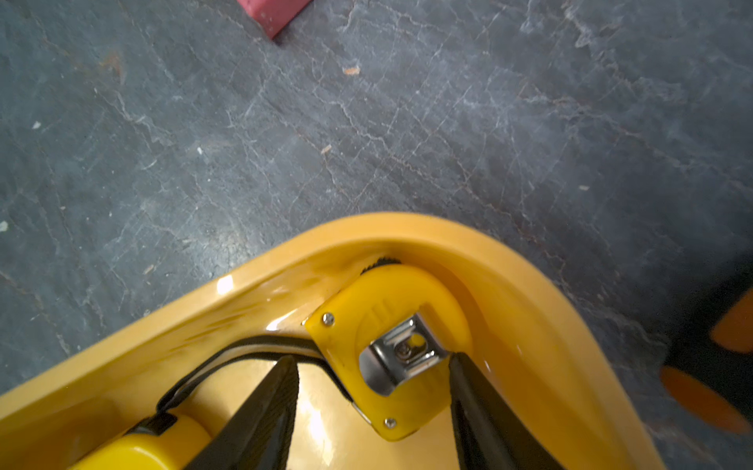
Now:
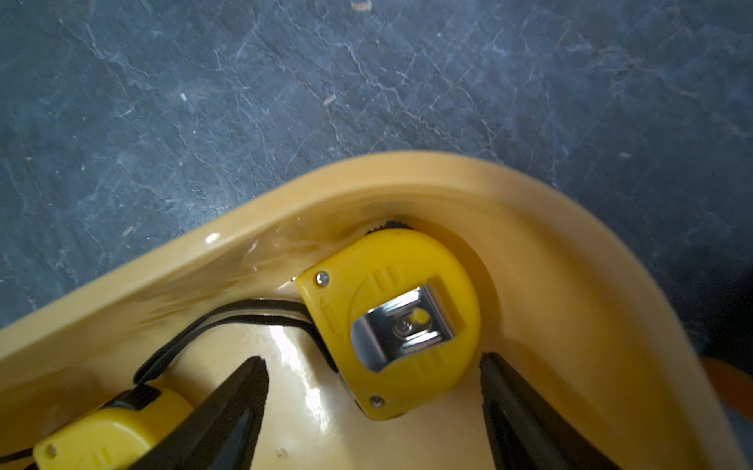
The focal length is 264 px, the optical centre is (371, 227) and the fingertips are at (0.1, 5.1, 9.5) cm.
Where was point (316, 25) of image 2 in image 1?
[313, 87]
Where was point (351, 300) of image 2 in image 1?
[356, 335]
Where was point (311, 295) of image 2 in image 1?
[319, 335]
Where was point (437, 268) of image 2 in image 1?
[426, 295]
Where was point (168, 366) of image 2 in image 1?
[189, 395]
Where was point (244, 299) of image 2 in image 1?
[257, 335]
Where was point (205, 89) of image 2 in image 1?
[218, 143]
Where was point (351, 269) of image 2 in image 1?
[352, 307]
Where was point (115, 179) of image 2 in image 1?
[138, 223]
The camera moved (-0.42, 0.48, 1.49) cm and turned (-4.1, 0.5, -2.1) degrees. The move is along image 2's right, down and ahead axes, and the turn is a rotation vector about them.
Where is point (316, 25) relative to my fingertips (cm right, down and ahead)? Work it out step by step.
In image 1: (313, 87)
Lens distortion: small
Without the rotation = (313, 87) rotated by (4.1, -0.5, 2.1) degrees = (314, 59)
Parallax in y = 59 - 25 = 34 px
Pixels from centre = 59 - 227 = -168 px
Depth = (focal length * move down - pixels from centre * move ahead) / parallax = (264 * 0.48 - (-168) * 1.49) / 34 = (126.72 - (-250.32)) / 34 = 377.04 / 34 = 11.1 cm
Right of the camera ~ -2.3 cm
Down from the camera ~ -7.9 cm
From the fingertips = (right, down, depth) - fingertips = (-2.3, -7.9, 11.1) - (0.1, 5.1, 9.5) = (-2.4, -13.0, 1.6) cm
Is that point where the fingertips would close? no
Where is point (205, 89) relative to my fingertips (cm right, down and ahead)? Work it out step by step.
In image 1: (218, 143)
Lens distortion: small
Without the rotation = (218, 143) rotated by (4.1, -0.5, 2.1) degrees = (214, 115)
Parallax in y = 115 - 89 = 26 px
Pixels from centre = 115 - 227 = -112 px
Depth = (focal length * move down - pixels from centre * move ahead) / parallax = (264 * 0.48 - (-112) * 1.49) / 26 = (126.72 - (-166.88)) / 26 = 293.6 / 26 = 11.3 cm
Right of the camera ~ -7.1 cm
Down from the camera ~ -5.5 cm
From the fingertips = (right, down, depth) - fingertips = (-7.1, -5.5, 11.3) - (0.1, 5.1, 9.5) = (-7.2, -10.6, 1.8) cm
Is that point where the fingertips would close? no
